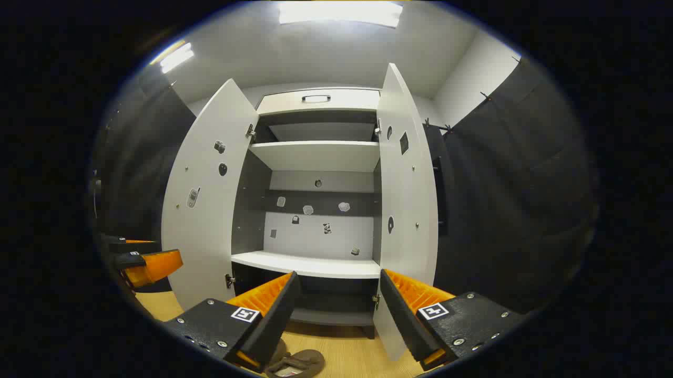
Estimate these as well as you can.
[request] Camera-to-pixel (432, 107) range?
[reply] Estimated at 67.9 inches.
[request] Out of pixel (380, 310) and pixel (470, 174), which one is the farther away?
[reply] Pixel (470, 174) is the more distant one.
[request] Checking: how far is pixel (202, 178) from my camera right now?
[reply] Roughly 12.9 inches.
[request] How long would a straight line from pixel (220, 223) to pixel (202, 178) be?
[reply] My estimate is 6.5 inches.
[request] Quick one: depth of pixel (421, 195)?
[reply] 8.9 inches or so.
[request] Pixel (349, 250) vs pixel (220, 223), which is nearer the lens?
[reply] Should be pixel (220, 223).
